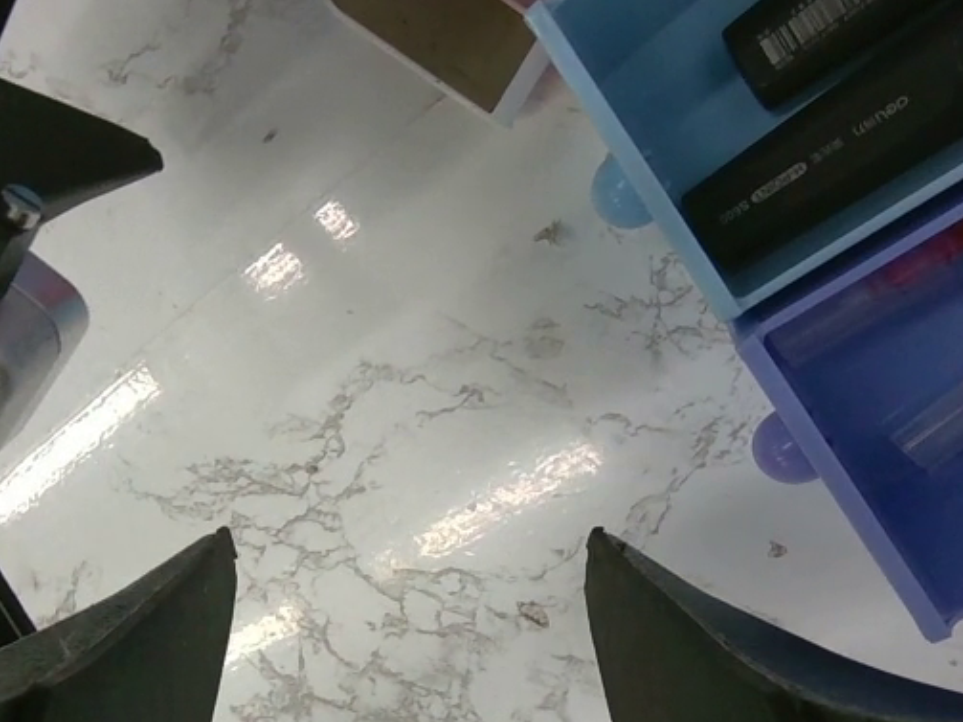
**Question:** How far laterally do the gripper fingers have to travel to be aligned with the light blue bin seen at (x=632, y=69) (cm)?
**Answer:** 6.3 cm to the right.

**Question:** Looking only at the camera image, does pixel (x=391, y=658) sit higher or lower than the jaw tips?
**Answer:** Pixel (x=391, y=658) is lower in the camera image.

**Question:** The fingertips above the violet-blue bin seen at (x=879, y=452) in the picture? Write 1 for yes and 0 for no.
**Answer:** 0.

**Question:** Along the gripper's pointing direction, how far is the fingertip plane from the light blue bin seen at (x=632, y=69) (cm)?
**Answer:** Close to 13.4 cm.

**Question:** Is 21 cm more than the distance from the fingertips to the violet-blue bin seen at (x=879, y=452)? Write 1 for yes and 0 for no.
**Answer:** 1

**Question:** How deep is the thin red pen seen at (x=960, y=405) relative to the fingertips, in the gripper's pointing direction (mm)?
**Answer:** It's 56 mm.

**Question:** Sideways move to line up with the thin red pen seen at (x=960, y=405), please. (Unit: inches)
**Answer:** My estimate is 5.8 in to the right.

